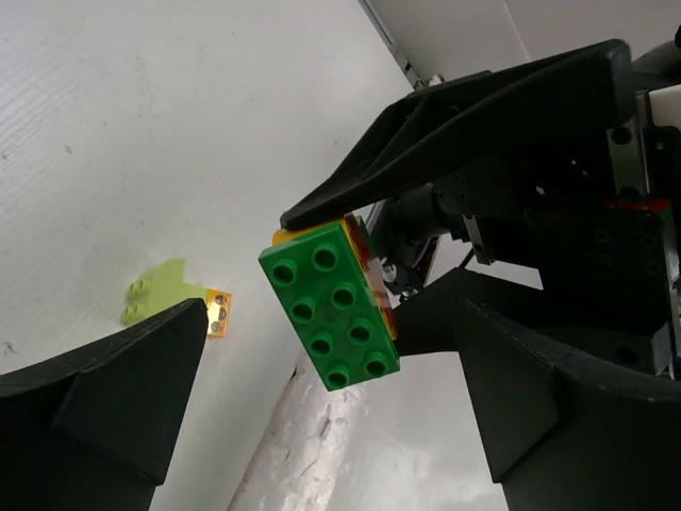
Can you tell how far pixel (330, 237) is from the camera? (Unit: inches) 5.7 inches
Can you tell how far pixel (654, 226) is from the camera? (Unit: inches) 5.1 inches
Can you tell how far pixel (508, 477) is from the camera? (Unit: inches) 4.0 inches
